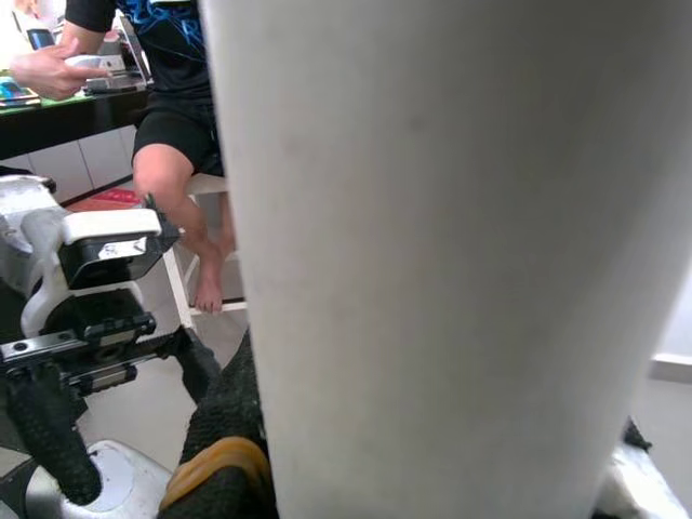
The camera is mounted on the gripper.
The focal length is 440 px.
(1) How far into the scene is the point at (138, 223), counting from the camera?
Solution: roughly 23.2 centimeters
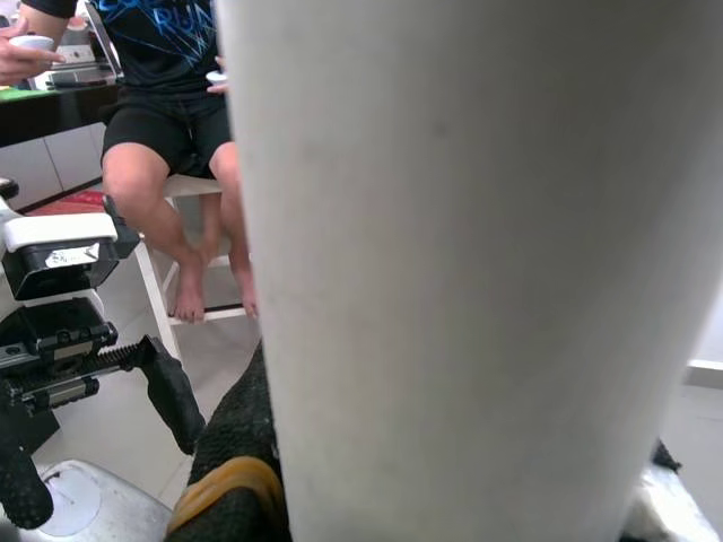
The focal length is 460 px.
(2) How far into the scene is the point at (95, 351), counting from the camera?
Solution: roughly 25.4 centimeters
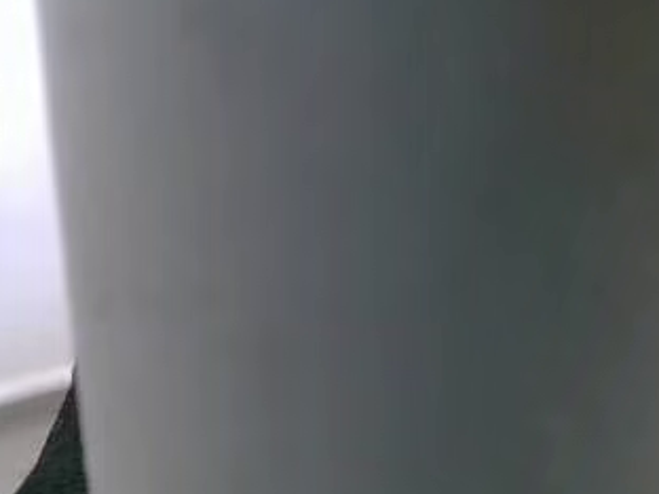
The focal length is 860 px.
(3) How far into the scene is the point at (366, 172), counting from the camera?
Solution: roughly 5.3 centimeters
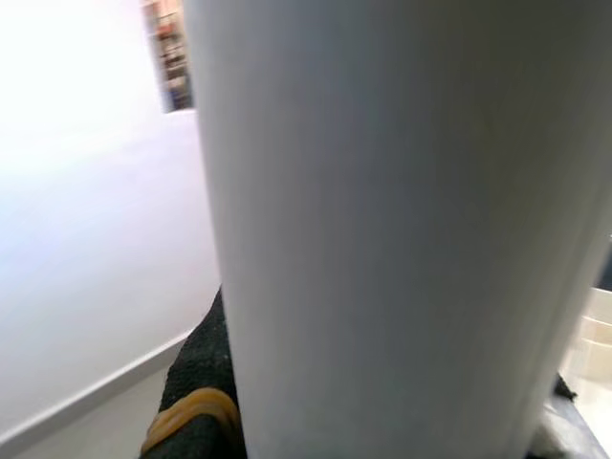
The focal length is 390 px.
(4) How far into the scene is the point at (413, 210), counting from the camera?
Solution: roughly 5.2 centimeters
